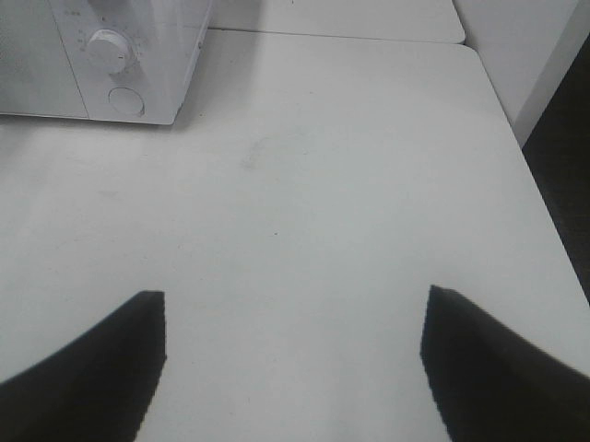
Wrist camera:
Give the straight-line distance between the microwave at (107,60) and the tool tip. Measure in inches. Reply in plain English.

The Euclidean distance from the gripper fingertips to the microwave is 15.6 inches.

